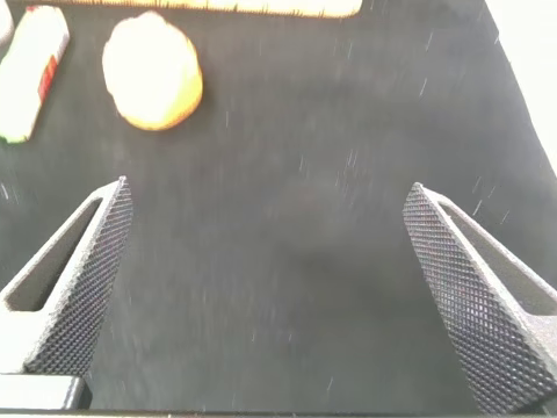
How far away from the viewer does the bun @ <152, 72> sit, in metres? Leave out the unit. 0.267
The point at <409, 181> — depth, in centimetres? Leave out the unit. 30.6
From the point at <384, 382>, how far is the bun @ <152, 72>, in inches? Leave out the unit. 10.3
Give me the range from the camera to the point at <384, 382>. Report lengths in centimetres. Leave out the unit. 23.7
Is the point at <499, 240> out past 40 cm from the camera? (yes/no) No.
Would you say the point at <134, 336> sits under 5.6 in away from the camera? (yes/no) No.
